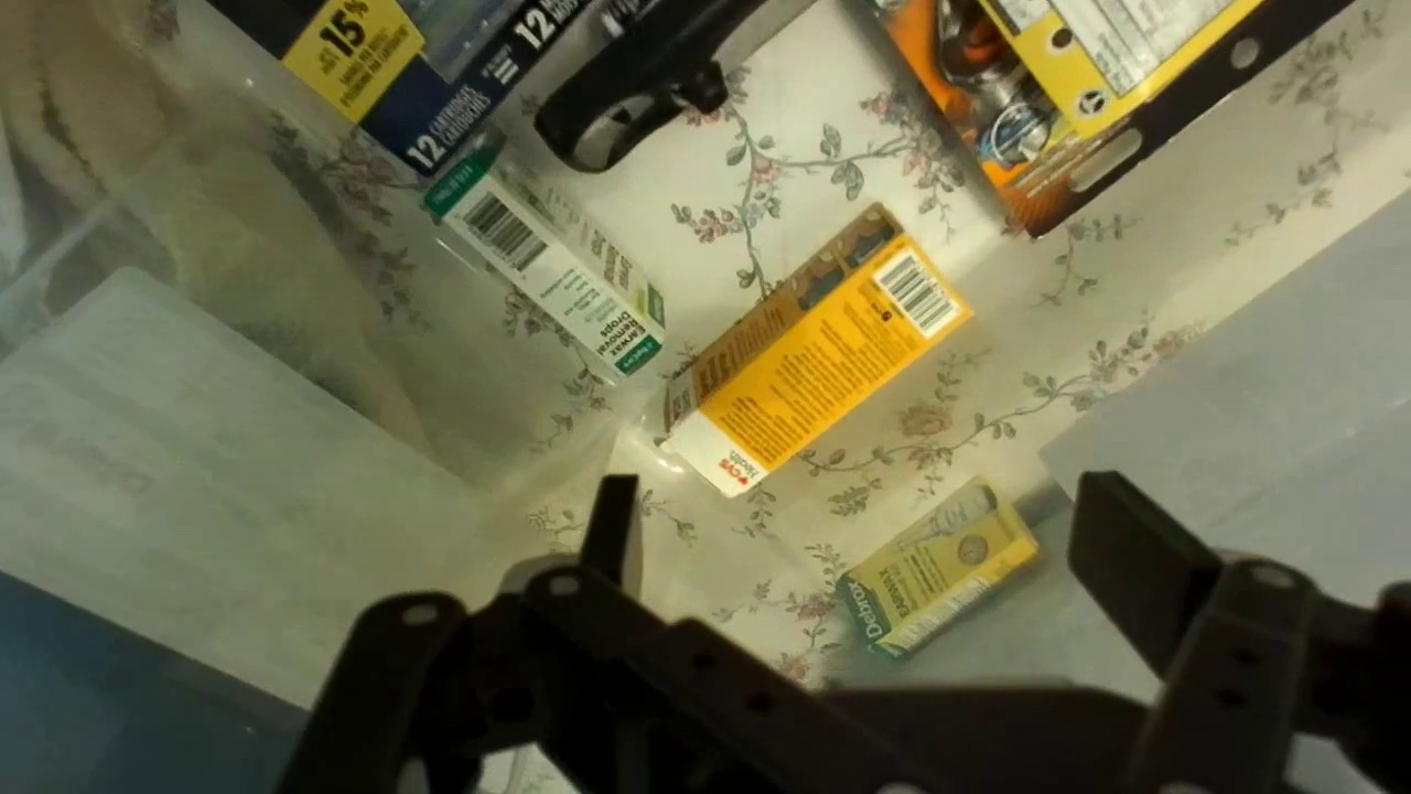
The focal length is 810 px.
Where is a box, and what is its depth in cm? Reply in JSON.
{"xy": [864, 307], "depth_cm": 33.4}
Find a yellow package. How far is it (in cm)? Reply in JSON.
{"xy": [1105, 51], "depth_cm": 29.2}
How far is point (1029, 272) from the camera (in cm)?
37.1
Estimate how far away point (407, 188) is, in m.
0.33
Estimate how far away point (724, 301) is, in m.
0.37
